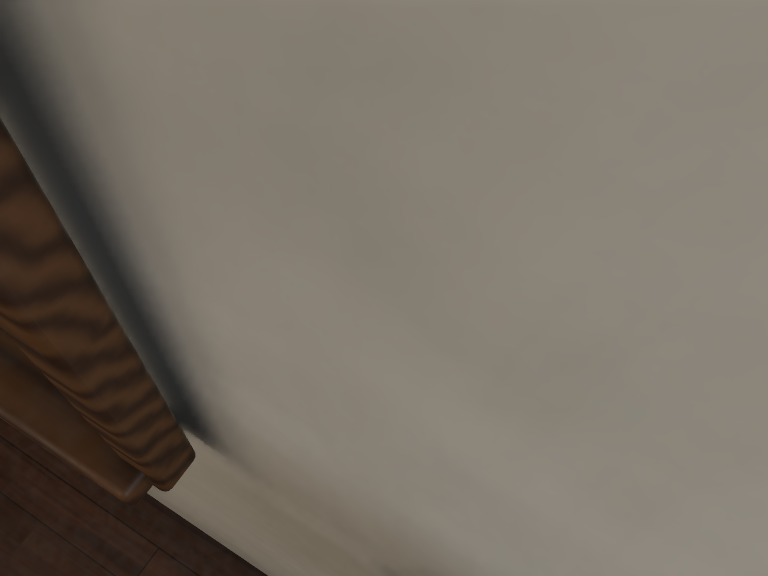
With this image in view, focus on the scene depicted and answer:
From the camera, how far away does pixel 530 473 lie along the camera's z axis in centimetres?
35.9

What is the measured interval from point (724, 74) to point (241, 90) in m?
0.165

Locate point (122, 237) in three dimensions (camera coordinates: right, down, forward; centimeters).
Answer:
(-17.7, -3.4, 42.3)

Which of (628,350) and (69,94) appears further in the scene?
(69,94)

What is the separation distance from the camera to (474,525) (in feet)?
1.593

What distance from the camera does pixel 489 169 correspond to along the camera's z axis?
0.663 feet

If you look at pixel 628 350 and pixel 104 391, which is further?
pixel 104 391

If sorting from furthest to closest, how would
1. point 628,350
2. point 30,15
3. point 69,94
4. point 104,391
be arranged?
point 104,391 > point 69,94 > point 30,15 > point 628,350

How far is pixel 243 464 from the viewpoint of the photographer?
0.801m

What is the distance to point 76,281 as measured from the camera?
1.409ft

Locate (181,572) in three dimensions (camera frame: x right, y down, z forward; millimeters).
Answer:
(-632, 888, 1953)

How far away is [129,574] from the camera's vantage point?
193.9 centimetres

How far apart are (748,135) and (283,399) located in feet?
1.350

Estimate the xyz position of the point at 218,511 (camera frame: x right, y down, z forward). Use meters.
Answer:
(-0.358, 0.484, 1.355)

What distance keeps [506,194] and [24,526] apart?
228.3 centimetres

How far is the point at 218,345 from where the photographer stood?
488mm

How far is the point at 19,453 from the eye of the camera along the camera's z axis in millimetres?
2110

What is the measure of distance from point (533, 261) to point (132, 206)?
258mm

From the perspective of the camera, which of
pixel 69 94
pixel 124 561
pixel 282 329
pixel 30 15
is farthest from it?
pixel 124 561

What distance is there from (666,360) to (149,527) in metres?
2.120

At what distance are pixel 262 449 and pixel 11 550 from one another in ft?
5.771

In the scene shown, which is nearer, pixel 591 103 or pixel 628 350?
pixel 591 103

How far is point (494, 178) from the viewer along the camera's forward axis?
204mm
